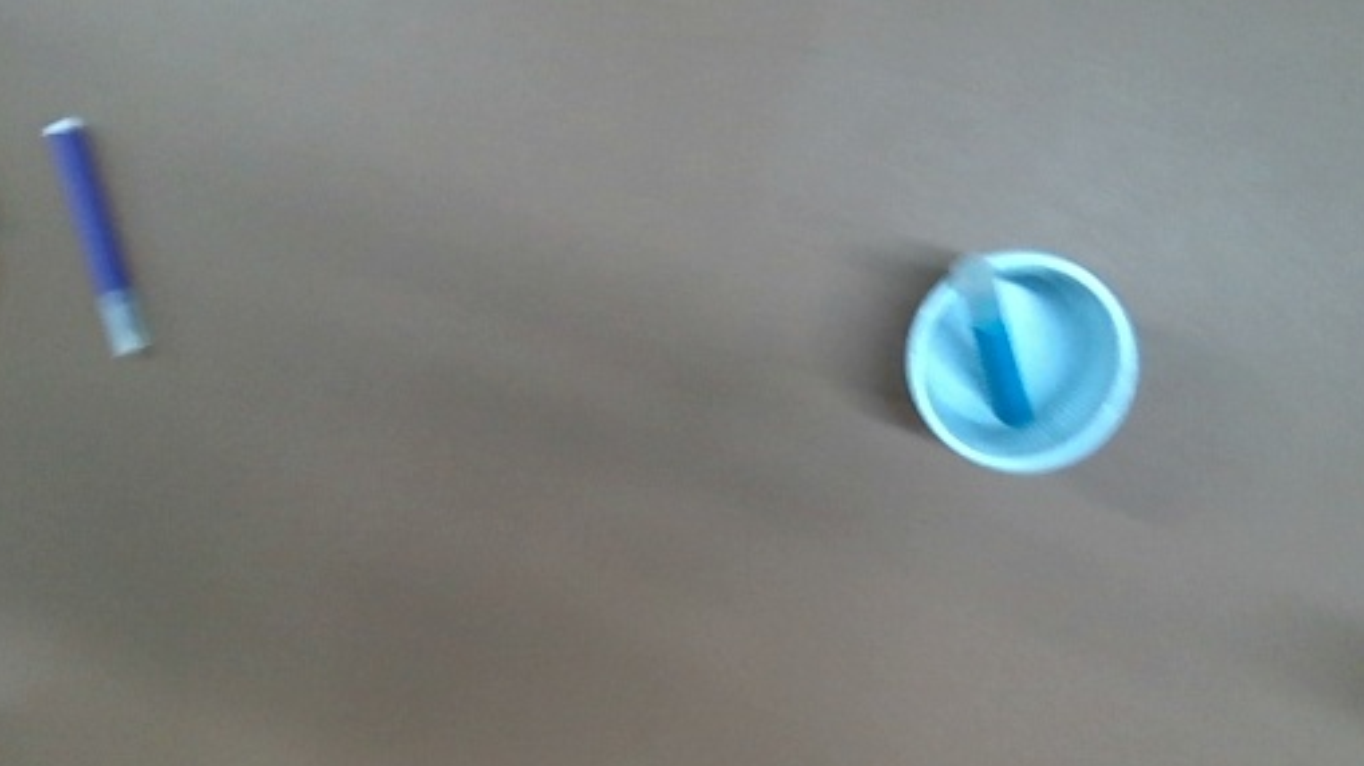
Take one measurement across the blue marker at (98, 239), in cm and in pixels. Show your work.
True size ≈ 13.4 cm
Opposite edges: (61, 119), (133, 352)
Size in pixels = sqrt((133 - 61)^2 + (352 - 119)^2) = 244 px
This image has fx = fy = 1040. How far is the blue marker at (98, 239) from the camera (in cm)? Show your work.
Depth = focal length * true size / size in pixels = 1040 * 13.4 / 244 = 57.1 cm
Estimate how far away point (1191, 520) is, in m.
0.518
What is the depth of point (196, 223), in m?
0.585
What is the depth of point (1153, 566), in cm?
52.6
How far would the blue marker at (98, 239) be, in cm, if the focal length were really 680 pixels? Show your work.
Depth = focal length * true size / size in pixels = 680 * 13.4 / 244 = 37.3 cm
